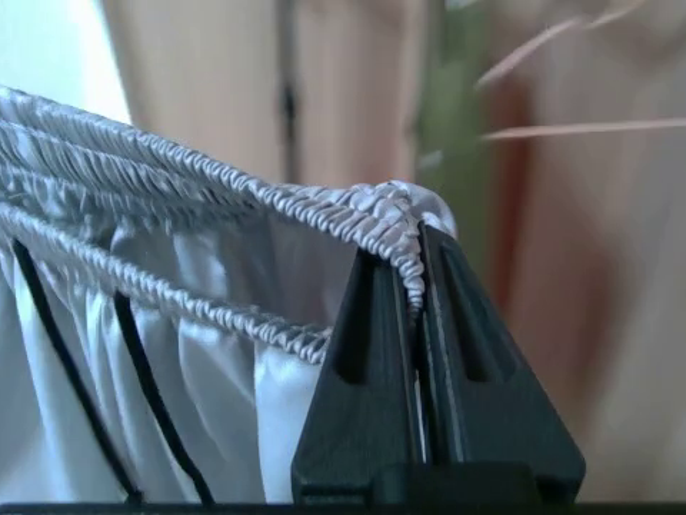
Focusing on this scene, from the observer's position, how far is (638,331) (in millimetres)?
616

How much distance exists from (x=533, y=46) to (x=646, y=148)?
0.579 ft

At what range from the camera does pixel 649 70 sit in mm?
471

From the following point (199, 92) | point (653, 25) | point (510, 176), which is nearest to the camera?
point (653, 25)

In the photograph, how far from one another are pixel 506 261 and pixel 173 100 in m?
0.80

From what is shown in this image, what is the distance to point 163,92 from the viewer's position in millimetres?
1057

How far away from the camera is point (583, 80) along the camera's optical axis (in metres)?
0.51

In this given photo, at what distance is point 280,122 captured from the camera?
2.919 ft

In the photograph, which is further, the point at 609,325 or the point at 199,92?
the point at 199,92

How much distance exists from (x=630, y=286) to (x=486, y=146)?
0.888 ft

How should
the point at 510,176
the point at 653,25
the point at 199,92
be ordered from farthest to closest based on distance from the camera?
1. the point at 199,92
2. the point at 510,176
3. the point at 653,25

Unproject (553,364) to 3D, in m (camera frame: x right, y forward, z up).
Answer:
(0.347, 0.740, -0.175)

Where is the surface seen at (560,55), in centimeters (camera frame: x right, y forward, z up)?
(25.1, 51.5, 23.3)

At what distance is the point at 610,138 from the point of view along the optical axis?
52.7 centimetres

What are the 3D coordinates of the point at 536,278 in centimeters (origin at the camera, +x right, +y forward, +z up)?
(29.3, 68.2, -3.1)

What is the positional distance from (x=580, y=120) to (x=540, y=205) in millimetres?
126

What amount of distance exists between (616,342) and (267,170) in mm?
715

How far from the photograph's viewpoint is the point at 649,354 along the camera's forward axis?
620mm

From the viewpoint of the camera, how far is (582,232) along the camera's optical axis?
0.60 m

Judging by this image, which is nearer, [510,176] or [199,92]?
[510,176]

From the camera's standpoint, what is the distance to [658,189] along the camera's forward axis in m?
0.52

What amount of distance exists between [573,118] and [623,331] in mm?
312

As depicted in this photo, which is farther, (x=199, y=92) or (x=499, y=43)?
(x=199, y=92)
